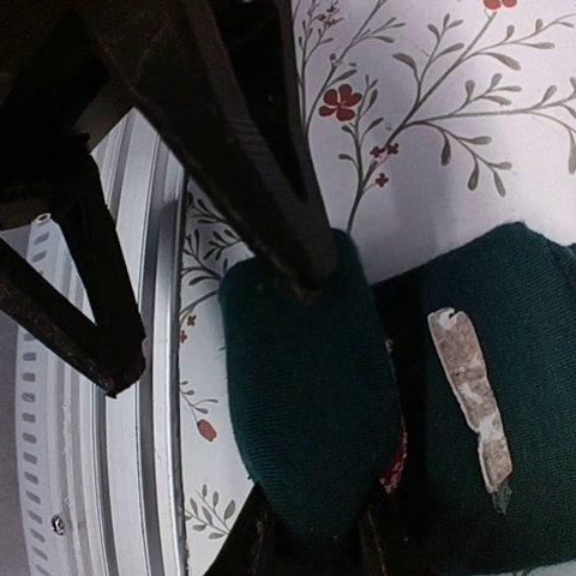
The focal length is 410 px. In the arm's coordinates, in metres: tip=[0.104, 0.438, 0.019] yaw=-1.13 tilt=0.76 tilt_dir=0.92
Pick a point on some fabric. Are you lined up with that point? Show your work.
Fabric: at (313, 389)
Spot straight below the gripper: (319, 494)
Error right in the image ≈ 0.007 m
Error up in the image ≈ 0.028 m
Image right, in the arm's axes = (cos(yaw), sin(yaw)) = (cos(-1.13), sin(-1.13)) = (0.427, -0.904)
Image up, in the arm's axes = (-sin(yaw), cos(yaw)) = (0.904, 0.427)
Move = error right · image right + error up · image up = 0.007 · (0.427, -0.904) + 0.028 · (0.904, 0.427) = (0.028, 0.006) m
Target = tip + move = (0.104, 0.438) + (0.028, 0.006) = (0.132, 0.444) m
Length of the move = √(0.028² + 0.006²) = 0.029 m
Lined up (within 0.02 m)? 0.029 ≥ 0.02, so no
